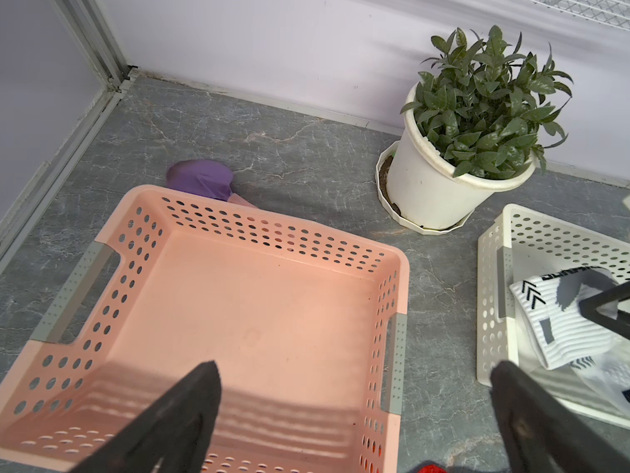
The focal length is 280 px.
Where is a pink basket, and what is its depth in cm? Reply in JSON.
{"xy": [276, 229], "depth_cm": 31.7}
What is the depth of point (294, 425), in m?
0.287
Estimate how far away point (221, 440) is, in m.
0.271
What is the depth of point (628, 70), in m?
0.418
